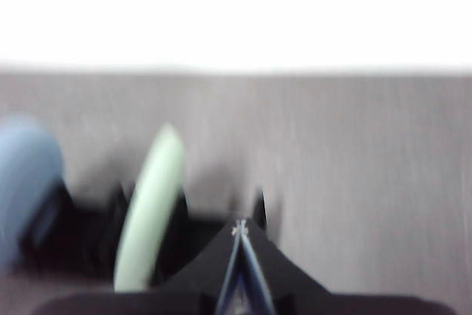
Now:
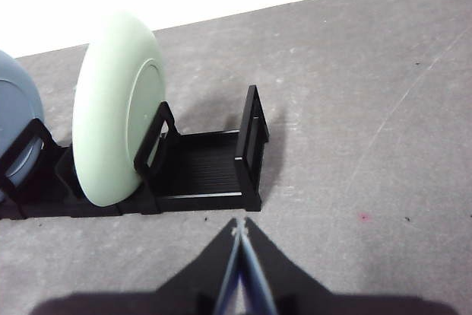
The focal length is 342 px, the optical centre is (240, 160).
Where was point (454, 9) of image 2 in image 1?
[436, 117]
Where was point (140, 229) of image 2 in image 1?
hidden
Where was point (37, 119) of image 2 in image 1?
[60, 184]
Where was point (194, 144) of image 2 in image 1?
[200, 223]
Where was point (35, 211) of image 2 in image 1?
[52, 273]
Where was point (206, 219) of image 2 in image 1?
hidden
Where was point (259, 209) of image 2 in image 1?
hidden
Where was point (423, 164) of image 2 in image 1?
[392, 281]
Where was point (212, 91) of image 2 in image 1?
[218, 163]
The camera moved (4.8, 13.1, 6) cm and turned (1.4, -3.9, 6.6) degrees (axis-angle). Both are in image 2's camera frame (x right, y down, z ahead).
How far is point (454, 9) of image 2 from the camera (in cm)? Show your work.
Match in image 1: (436, 117)
Lens distortion: small
Corrected for the turn = (436, 117) rotated by (-1.4, 3.9, -6.6) degrees = (461, 99)
Shift in y = 99 - 9 = 90 px
Pixels from centre = 99 - 160 = -61 px
Depth = (focal length * move down - pixels from centre * move ahead) / shift = (342 * 13.1 - (-61) * 6) / 90 = (4480.2 - (-366)) / 90 = 4846.2 / 90 = 53.8 cm
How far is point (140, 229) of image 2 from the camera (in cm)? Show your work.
Match in image 1: hidden, so can't triangulate
Depth by eye ≈ 37.9 cm
